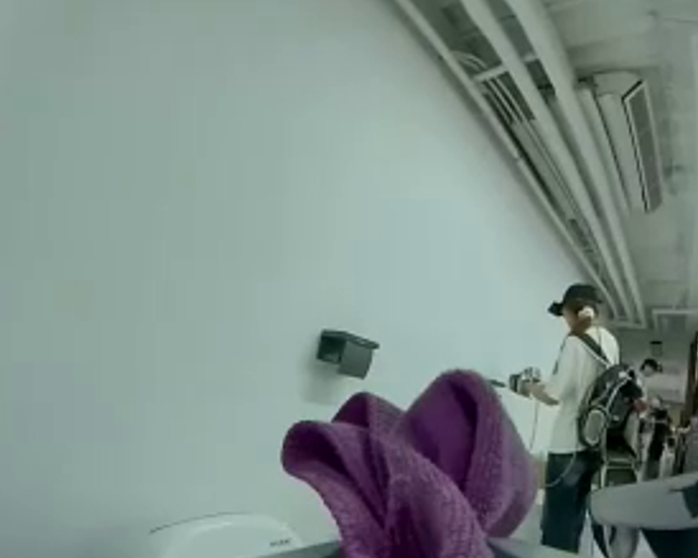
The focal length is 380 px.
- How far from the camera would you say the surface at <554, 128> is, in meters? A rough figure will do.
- about 2.02 meters
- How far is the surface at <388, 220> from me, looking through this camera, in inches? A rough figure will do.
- about 61 inches
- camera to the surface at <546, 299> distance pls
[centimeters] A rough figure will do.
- about 276 centimeters
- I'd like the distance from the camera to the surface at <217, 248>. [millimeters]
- about 1068 millimeters
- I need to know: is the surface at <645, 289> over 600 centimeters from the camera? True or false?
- false
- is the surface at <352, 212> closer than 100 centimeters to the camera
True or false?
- false
